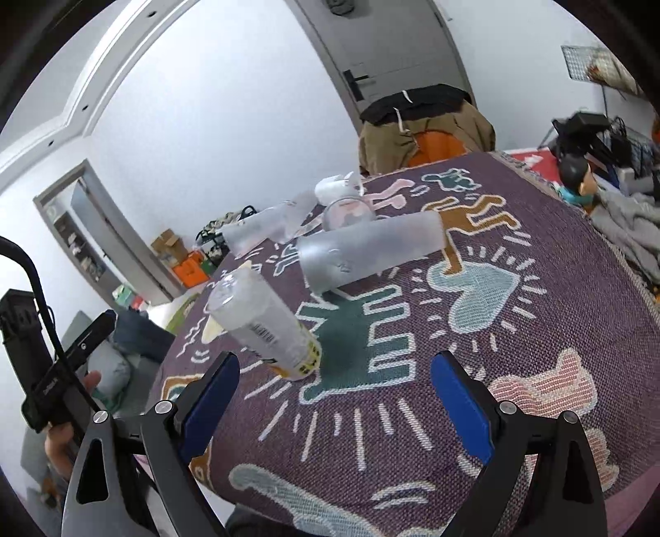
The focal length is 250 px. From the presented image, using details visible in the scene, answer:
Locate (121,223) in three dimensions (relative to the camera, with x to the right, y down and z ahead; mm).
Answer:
(-2289, -651, 1974)

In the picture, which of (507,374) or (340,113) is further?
(340,113)

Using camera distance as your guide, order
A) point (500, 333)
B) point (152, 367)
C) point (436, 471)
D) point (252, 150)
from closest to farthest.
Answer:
point (436, 471), point (500, 333), point (152, 367), point (252, 150)

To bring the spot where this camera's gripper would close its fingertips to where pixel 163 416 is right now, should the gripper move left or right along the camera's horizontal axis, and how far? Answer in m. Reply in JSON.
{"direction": "left", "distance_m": 0.058}

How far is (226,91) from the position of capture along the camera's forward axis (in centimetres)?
131.9

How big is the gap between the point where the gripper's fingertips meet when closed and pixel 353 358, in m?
0.141

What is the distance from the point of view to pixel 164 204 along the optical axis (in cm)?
203.4

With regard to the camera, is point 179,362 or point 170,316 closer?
point 179,362

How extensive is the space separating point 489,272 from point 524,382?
0.452 feet

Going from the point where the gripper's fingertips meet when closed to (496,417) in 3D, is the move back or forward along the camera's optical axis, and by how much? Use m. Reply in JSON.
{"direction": "back", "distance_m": 0.068}

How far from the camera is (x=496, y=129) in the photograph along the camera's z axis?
109.5cm

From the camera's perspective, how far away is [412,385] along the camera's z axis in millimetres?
209

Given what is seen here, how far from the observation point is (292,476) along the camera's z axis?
187mm

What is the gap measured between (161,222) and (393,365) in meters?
2.820

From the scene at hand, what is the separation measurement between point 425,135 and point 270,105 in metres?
1.152

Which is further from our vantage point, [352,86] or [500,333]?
[352,86]

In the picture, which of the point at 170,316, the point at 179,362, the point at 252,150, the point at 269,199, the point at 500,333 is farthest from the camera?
the point at 170,316

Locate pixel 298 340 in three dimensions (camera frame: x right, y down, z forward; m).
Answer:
(-0.036, 0.056, 0.248)

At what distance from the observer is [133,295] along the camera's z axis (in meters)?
2.792

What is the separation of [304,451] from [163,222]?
109.43 inches

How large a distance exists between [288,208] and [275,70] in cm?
147.8

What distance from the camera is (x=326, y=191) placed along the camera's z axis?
0.527 m

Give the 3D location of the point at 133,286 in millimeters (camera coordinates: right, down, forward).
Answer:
(-2745, 38, 2676)

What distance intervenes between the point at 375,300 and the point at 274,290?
18.9 centimetres

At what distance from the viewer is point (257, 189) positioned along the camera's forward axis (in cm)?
189.5

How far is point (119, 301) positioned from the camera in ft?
8.441

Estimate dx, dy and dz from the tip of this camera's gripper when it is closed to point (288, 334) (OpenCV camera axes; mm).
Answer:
(-44, 12, 110)
